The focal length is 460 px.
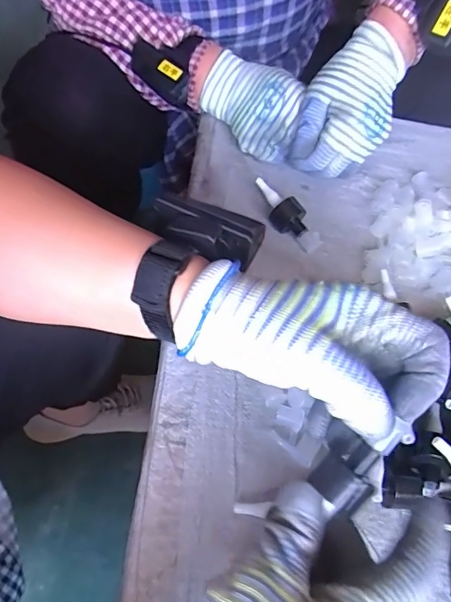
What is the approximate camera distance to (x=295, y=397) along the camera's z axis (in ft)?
1.166

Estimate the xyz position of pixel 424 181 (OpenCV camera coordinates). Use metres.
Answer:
(0.210, -0.124, 0.516)

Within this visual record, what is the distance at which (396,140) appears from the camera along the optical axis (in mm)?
559

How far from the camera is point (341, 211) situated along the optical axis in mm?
492

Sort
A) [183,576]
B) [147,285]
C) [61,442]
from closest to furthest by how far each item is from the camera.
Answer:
[147,285]
[183,576]
[61,442]

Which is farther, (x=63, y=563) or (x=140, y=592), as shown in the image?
(x=63, y=563)

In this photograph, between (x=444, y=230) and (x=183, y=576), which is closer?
(x=183, y=576)

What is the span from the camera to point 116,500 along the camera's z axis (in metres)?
0.657

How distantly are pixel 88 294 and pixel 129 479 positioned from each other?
0.483 meters

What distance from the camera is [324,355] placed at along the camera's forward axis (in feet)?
0.708

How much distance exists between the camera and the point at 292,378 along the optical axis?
22.6cm

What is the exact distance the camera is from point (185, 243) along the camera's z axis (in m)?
0.277

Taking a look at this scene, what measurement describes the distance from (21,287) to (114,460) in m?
0.469

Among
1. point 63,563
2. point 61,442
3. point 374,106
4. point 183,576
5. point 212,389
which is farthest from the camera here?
point 61,442

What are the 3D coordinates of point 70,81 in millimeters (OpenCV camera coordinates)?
(-203, -285, 617)

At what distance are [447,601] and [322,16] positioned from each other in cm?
70.7

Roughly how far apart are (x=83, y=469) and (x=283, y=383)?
0.546 meters

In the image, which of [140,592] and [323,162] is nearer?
[140,592]

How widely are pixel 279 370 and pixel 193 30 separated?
43.8 centimetres

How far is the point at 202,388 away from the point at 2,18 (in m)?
1.419

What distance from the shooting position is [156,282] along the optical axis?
0.839 feet

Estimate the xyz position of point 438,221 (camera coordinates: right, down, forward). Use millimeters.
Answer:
(206, -76, 470)

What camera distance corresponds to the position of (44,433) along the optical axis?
0.684m
